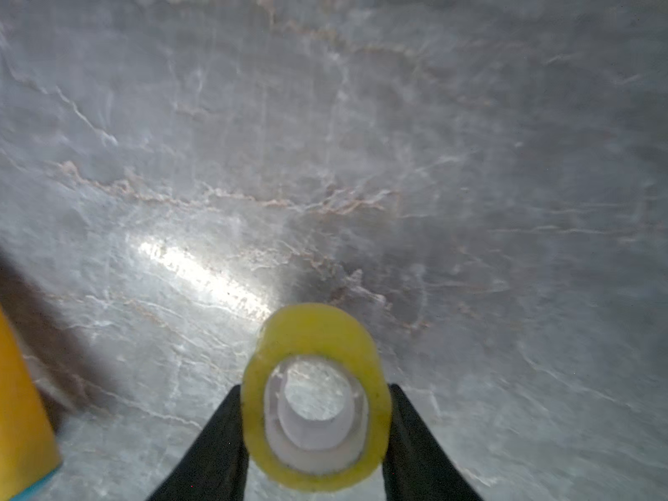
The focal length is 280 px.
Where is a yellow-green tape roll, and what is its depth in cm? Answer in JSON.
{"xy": [317, 332], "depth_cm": 7.7}
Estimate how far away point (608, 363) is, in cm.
11.8
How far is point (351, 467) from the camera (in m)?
0.076
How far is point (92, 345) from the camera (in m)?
0.130
